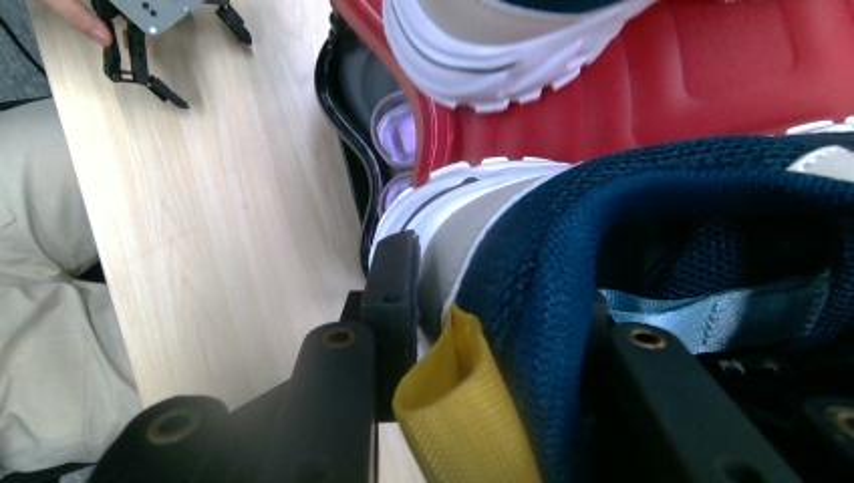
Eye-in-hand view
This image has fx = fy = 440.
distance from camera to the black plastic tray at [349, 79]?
40.0 cm.
